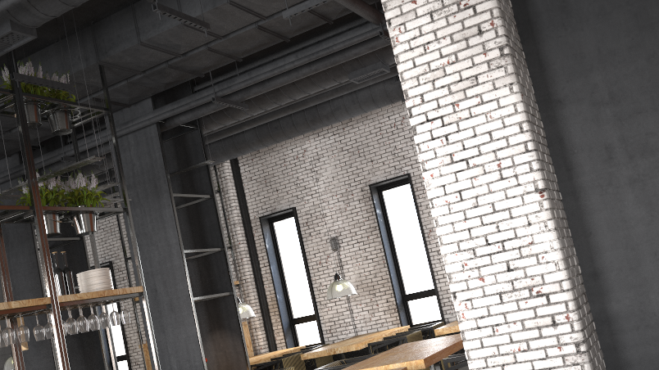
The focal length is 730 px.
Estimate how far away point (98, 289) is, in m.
7.496
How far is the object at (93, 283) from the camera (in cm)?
752.7
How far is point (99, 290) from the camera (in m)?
7.500
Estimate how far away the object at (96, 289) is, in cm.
752.1
